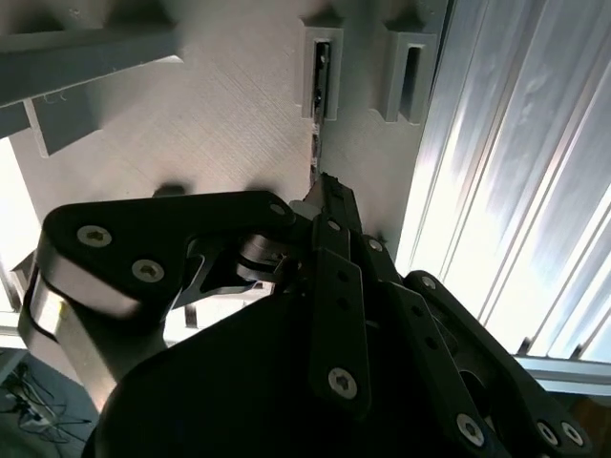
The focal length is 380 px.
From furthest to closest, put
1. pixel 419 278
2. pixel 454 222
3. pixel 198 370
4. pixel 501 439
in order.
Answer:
pixel 454 222 > pixel 419 278 > pixel 501 439 > pixel 198 370

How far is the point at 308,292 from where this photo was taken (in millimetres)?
91

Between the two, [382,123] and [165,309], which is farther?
[382,123]

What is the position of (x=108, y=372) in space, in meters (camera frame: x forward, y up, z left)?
(0.068, -0.027, 0.036)

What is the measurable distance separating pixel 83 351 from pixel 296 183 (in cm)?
14.0

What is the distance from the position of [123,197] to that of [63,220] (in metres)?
0.142

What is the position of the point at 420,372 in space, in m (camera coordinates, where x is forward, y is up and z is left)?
(0.077, -0.030, -0.024)

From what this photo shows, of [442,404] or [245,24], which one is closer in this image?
[442,404]

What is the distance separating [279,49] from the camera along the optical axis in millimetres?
167

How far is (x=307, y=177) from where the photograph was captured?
19.8 centimetres

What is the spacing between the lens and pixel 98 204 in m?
0.085

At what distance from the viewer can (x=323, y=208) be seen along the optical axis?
0.471 ft

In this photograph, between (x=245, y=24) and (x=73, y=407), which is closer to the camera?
(x=245, y=24)

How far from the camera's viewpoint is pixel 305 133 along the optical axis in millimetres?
186

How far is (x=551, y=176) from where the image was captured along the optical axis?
7.92 inches

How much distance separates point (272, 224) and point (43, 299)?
2.28 inches

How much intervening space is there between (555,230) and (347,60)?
0.156 metres

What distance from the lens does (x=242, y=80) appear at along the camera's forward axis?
174 millimetres

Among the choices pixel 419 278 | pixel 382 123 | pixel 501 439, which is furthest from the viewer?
pixel 382 123

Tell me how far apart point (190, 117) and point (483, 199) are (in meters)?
0.161

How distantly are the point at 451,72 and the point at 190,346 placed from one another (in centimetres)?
16.8

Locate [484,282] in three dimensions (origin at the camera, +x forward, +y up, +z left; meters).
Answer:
(0.238, -0.036, -0.114)

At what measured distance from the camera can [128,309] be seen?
7.2 cm
